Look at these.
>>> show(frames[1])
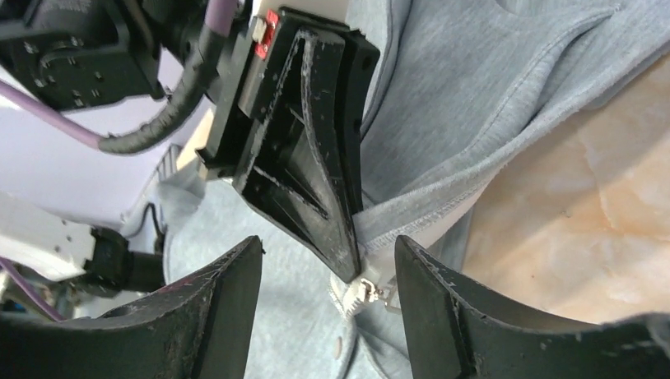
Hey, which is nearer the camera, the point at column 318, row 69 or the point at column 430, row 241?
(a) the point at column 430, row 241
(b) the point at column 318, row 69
b
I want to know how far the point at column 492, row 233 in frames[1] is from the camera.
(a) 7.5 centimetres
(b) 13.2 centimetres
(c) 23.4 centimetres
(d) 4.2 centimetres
c
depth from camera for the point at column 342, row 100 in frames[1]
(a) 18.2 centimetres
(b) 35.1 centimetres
a
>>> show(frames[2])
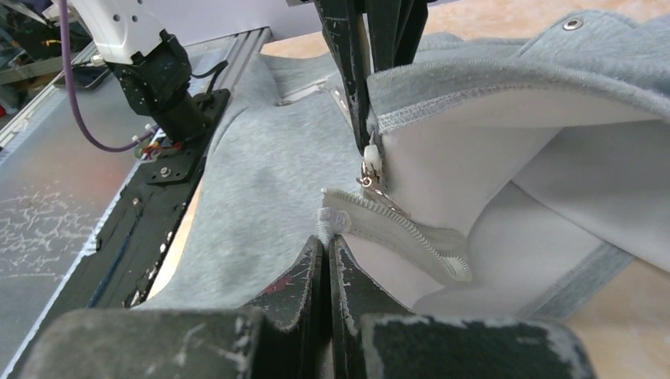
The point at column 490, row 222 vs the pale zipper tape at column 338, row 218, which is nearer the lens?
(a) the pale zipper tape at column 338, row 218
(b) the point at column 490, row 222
a
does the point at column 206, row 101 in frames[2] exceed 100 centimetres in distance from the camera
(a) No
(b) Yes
a
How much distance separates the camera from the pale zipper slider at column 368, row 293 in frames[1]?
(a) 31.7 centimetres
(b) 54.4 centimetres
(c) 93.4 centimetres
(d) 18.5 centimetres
d
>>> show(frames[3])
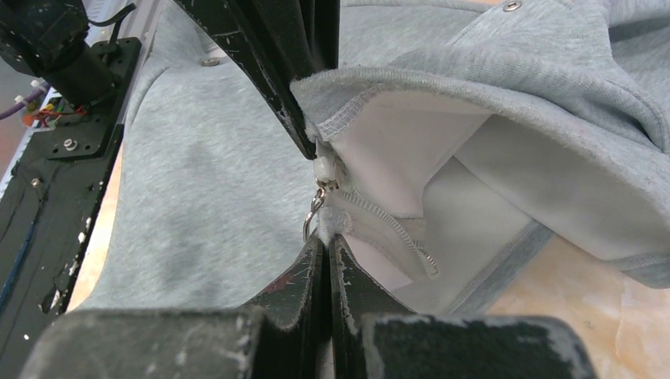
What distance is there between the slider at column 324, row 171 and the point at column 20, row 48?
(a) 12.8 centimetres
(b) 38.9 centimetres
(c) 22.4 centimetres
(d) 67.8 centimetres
b
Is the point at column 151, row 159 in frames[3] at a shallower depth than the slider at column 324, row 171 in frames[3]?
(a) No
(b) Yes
a
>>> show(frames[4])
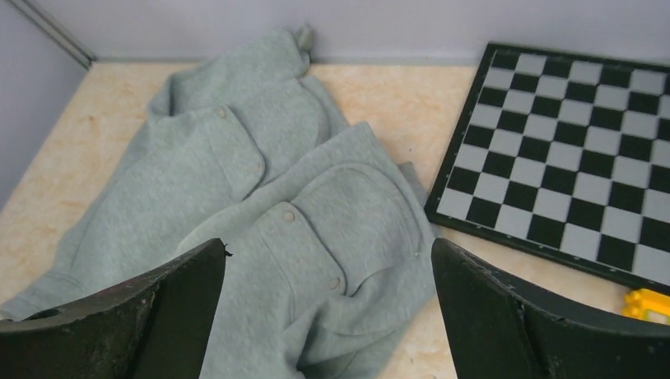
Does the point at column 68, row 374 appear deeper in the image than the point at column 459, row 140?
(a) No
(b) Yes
a
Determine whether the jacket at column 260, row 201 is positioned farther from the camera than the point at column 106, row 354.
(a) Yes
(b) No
a
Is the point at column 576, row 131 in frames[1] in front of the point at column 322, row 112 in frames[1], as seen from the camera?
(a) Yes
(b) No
b
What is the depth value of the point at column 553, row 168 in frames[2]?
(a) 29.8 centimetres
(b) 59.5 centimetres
a
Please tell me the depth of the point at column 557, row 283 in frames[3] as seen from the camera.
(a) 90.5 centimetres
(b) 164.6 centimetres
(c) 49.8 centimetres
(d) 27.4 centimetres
d
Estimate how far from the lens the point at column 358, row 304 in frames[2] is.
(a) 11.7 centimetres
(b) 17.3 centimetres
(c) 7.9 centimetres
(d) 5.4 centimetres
c
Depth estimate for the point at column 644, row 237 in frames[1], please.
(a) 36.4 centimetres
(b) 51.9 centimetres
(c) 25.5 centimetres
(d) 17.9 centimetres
d
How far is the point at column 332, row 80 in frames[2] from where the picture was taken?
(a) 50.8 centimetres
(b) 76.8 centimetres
a
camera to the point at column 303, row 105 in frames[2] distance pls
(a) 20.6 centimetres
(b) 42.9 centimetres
b
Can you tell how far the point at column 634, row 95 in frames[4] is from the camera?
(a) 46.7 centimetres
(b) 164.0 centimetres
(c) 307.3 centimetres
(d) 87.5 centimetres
a
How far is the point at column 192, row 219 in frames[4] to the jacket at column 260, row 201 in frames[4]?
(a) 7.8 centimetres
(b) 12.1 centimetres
b
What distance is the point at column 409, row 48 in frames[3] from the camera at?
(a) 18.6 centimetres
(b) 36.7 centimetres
b
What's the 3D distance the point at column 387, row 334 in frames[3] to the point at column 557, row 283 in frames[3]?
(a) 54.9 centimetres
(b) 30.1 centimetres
b
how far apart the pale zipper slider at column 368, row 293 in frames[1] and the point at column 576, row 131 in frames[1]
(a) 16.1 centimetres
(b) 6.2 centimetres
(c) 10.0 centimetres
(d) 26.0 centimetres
a
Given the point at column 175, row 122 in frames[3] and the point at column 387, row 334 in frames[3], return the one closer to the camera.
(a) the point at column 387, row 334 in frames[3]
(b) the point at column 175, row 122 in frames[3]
a
